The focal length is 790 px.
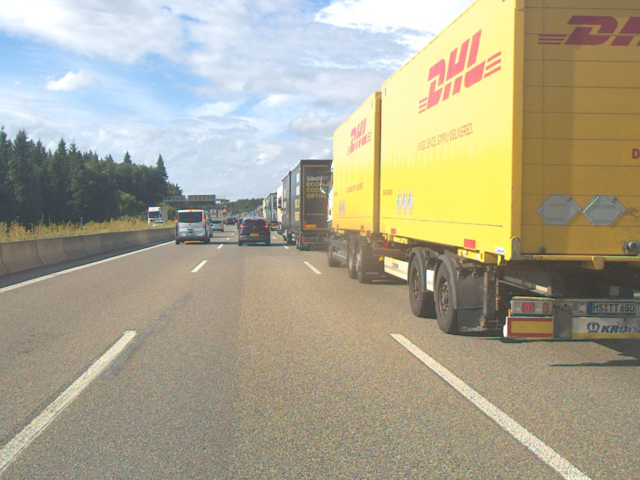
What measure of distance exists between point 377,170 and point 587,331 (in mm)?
8626

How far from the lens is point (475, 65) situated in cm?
953

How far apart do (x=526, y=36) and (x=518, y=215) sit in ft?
5.66

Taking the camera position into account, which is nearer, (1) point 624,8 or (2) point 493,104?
(1) point 624,8

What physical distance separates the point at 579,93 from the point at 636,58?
26.9 inches

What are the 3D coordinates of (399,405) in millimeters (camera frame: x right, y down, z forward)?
(661, 1318, 6679)

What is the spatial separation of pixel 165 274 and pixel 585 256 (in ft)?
46.2

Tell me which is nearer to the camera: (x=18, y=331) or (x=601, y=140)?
(x=601, y=140)

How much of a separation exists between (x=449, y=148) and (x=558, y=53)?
2827mm

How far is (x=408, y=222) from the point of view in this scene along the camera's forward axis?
44.1 feet

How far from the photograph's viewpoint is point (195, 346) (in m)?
9.26

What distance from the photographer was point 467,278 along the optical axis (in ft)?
34.7

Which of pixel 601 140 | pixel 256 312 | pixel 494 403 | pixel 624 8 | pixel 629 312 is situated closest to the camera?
pixel 494 403

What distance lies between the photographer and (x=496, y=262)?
355 inches

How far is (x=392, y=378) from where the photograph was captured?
7677mm

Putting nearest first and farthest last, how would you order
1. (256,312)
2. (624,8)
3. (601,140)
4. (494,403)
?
(494,403), (601,140), (624,8), (256,312)

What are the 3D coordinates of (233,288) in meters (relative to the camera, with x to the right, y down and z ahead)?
(-1.87, 0.99, 16.89)

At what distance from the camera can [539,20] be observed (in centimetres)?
808

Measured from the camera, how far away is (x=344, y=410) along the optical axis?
640 centimetres

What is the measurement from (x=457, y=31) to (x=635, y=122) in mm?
2972

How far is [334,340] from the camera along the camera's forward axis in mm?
10012

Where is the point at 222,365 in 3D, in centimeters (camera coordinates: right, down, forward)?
(-102, 124, 814)

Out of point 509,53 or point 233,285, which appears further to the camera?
point 233,285
